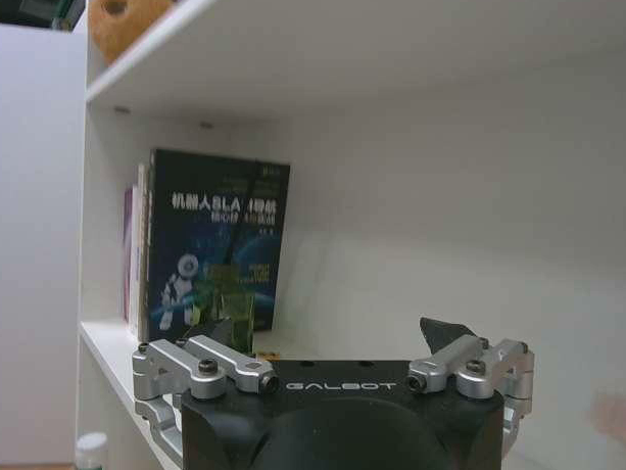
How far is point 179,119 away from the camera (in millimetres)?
646

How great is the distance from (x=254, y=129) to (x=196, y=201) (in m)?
0.188

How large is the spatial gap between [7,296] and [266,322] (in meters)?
1.680

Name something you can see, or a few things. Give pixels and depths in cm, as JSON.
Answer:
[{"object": "green holder", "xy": [228, 307], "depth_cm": 48.2}]

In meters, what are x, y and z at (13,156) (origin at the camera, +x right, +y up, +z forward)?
(-1.282, 0.335, 1.671)

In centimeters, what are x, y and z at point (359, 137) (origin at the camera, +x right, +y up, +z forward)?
(5.6, 11.7, 48.1)

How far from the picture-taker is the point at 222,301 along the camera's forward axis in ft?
1.570

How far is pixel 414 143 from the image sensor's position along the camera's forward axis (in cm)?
42.1

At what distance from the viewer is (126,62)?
409 millimetres

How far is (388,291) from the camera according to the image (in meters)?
0.448

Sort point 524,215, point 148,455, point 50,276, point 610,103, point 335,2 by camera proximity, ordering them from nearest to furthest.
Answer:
point 335,2 < point 610,103 < point 524,215 < point 148,455 < point 50,276

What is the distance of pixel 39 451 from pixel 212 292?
1999 millimetres

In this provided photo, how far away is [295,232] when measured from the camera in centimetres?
58.1

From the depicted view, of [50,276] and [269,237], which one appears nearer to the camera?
[269,237]

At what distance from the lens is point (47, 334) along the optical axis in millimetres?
1799

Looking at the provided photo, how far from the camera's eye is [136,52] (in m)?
0.380

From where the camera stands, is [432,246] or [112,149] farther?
[112,149]

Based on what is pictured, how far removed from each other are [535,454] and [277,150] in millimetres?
487
